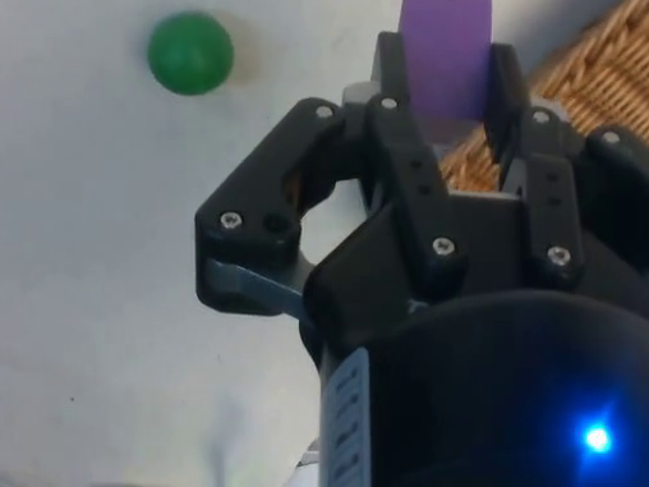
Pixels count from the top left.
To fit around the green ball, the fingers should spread 1.7 inches.
